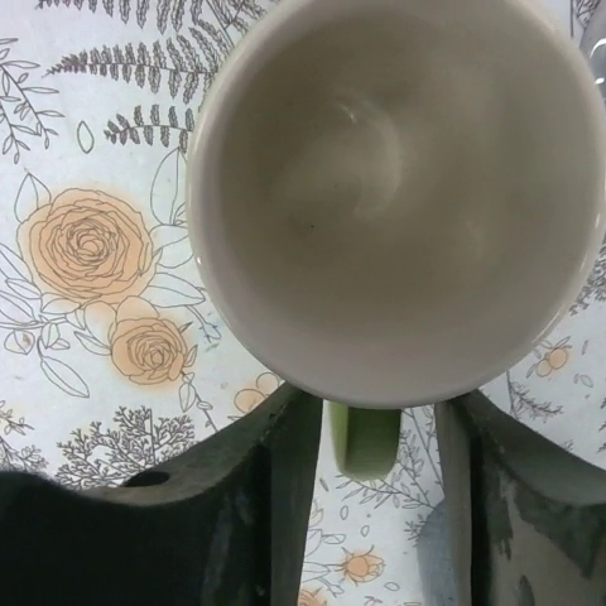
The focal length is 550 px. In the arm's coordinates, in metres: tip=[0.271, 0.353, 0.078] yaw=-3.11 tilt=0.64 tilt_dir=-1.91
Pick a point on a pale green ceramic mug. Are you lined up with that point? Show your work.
Pale green ceramic mug: pixel (403, 154)
Spot straight below the gripper: (333, 309)
Offset right in the image ≈ 0.011 m
Offset up in the image ≈ 0.058 m
Image right, in the arm's axes = (cos(yaw), sin(yaw)) = (cos(-3.11), sin(-3.11)) = (-1.000, -0.032)
Image up, in the arm's axes = (-sin(yaw), cos(yaw)) = (0.032, -1.000)
Move = offset right · image right + offset up · image up = 0.011 · (-1.000, -0.032) + 0.058 · (0.032, -1.000) = (-0.009, -0.058) m
New position = tip + move = (0.271, 0.353) + (-0.009, -0.058) = (0.262, 0.295) m
Length of the move = √((-0.009)² + (-0.058)²) = 0.059 m
Lined up (within 0.02 m)? 0.059 ≥ 0.02, so no
